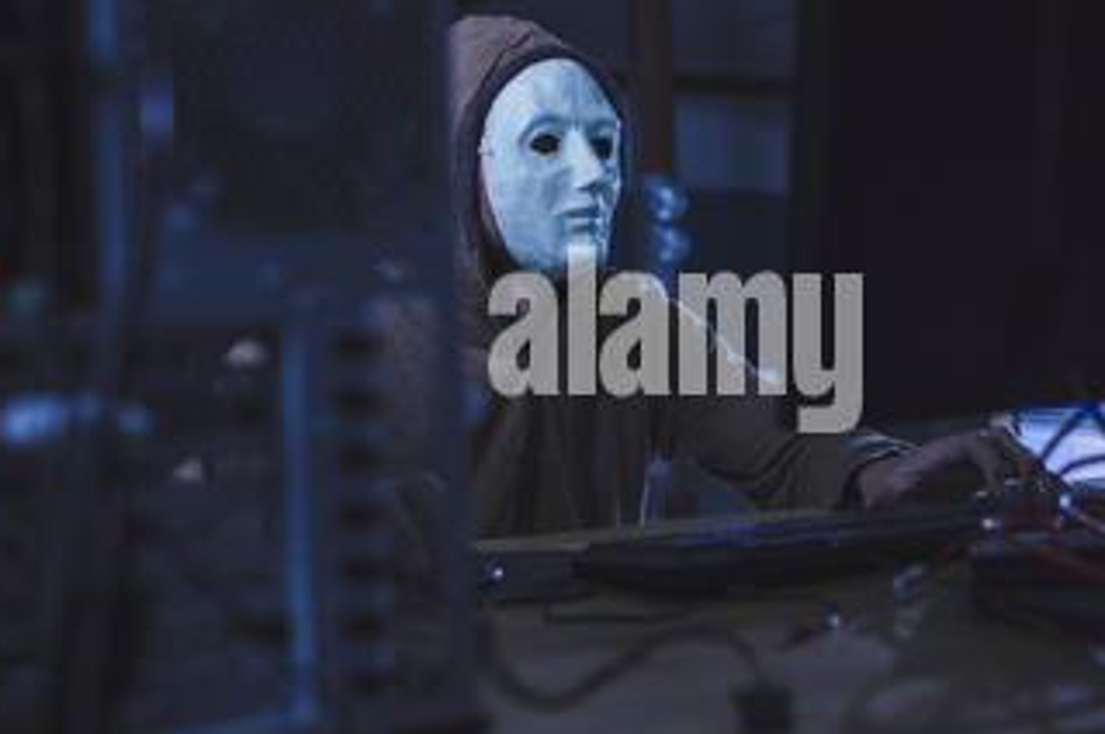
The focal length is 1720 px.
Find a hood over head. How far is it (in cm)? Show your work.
Pixel: (469, 109)
Opposite edges: (465, 341), (521, 22)
Size in the image = sqrt((521 - 465)^2 + (341 - 22)^2) = 324 px
Physical size ≈ 38.3 cm
Distance from the camera = focal length * physical size / size in the image = 1720 * 38.3 / 324 = 203.3 cm
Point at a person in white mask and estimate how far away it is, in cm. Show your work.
Pixel: (555, 226)
Opposite edges: (452, 32), (770, 503)
Size in the image = sqrt((770 - 452)^2 + (503 - 32)^2) = 568 px
Physical size ≈ 66.1 cm
Distance from the camera = focal length * physical size / size in the image = 1720 * 66.1 / 568 = 200.2 cm
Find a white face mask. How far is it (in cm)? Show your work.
Pixel: (552, 167)
Opposite edges: (552, 60), (555, 275)
Size in the image = sqrt((555 - 552)^2 + (275 - 60)^2) = 215 px
Physical size ≈ 24.7 cm
Distance from the camera = focal length * physical size / size in the image = 1720 * 24.7 / 215 = 197.6 cm
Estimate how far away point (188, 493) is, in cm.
98.1
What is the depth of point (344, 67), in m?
1.00
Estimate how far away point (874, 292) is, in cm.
113.4
